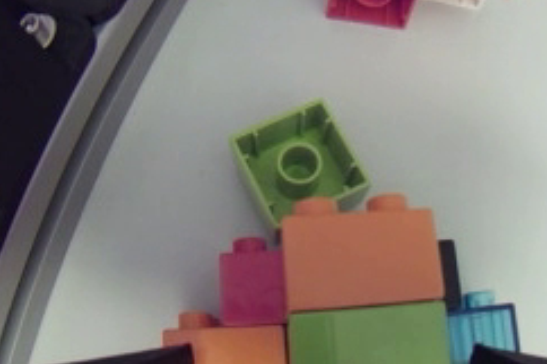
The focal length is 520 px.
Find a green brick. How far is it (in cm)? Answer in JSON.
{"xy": [367, 351], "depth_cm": 10.0}
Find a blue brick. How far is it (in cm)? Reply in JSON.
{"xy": [482, 322], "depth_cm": 13.8}
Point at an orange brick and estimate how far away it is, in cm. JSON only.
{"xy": [240, 362], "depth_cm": 11.9}
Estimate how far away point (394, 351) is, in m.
0.100
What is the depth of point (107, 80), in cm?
14.5
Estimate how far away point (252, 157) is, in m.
0.156
